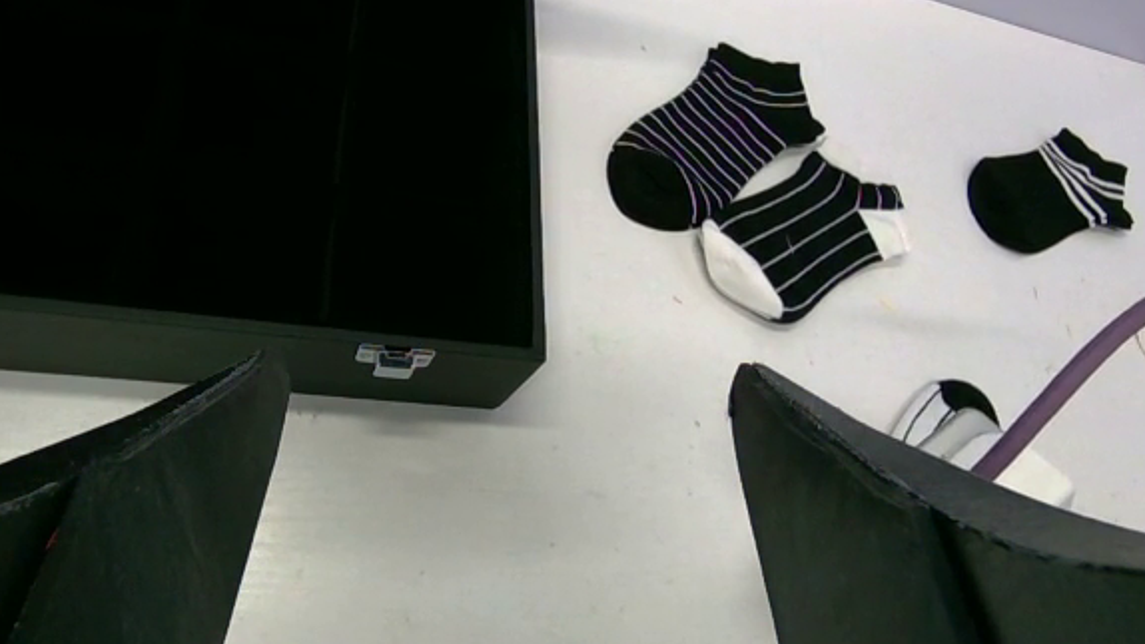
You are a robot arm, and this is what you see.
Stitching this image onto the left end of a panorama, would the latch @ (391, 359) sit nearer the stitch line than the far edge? No.
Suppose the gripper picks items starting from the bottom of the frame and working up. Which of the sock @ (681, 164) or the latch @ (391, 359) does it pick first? The latch.
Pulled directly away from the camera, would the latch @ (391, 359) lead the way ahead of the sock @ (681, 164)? No.
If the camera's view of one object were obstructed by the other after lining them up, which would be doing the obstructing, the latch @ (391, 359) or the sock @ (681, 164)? The latch.
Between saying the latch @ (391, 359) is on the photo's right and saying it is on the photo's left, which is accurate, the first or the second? The second.
